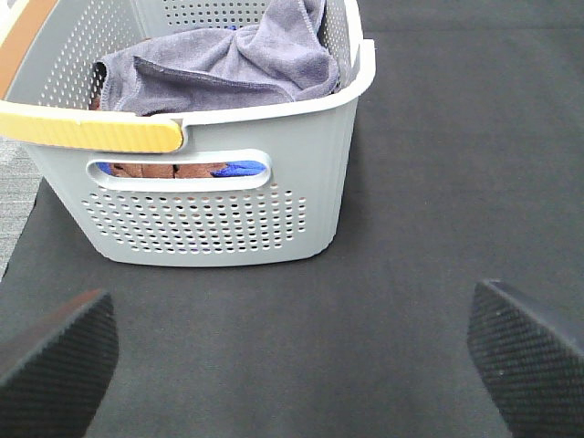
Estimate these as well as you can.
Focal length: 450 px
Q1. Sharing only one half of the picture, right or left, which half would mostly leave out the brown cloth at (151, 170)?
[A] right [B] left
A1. [A]

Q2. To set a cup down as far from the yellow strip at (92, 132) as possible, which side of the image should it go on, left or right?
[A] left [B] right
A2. [B]

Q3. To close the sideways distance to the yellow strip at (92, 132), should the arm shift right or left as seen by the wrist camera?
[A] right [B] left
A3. [B]

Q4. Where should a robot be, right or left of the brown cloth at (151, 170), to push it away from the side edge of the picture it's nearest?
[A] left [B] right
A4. [A]

